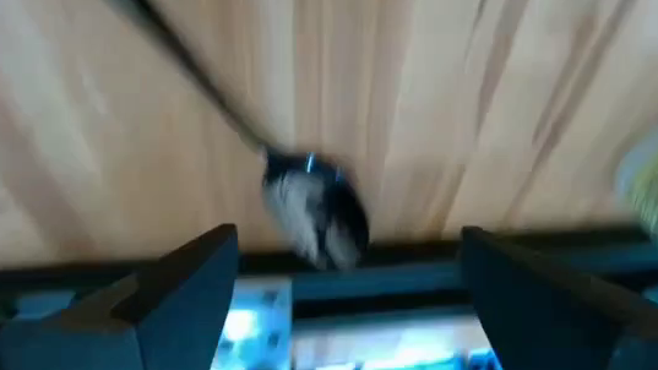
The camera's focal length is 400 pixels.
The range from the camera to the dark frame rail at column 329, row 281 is 225 mm.
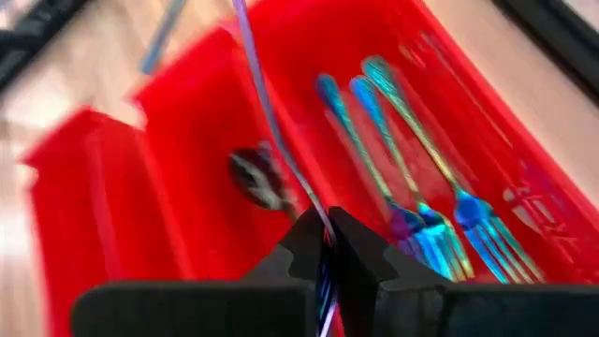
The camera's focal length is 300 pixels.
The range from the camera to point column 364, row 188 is 252 mm.
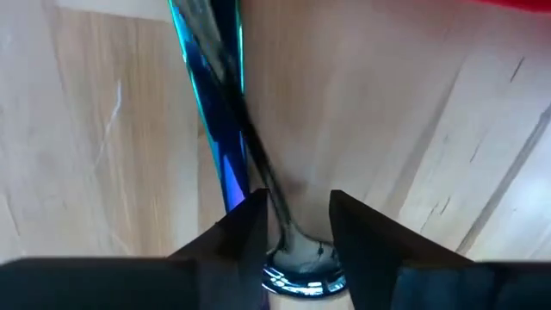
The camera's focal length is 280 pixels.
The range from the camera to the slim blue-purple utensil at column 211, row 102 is 94 mm.
